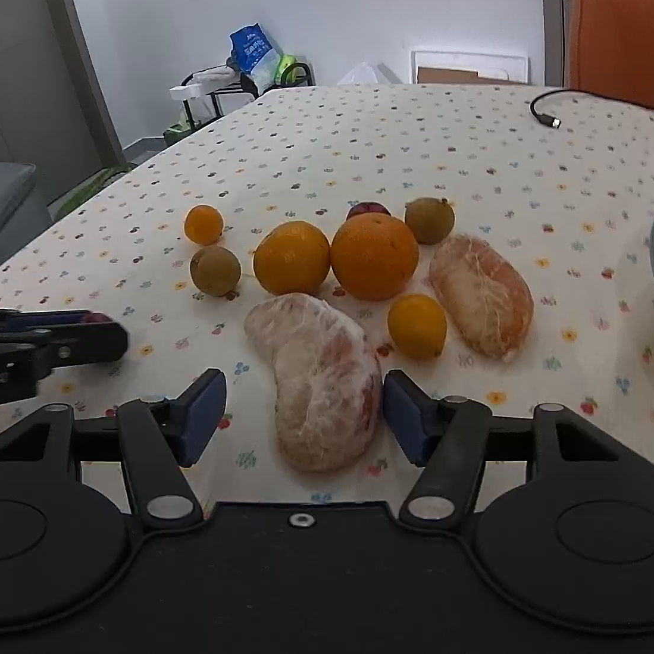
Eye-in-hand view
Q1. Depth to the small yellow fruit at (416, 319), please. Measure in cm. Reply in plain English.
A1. In camera coordinates, the small yellow fruit at (416, 319) has a depth of 17.4 centimetres.

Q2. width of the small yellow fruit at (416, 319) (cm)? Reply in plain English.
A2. To grasp the small yellow fruit at (416, 319), the gripper must open about 2.4 centimetres.

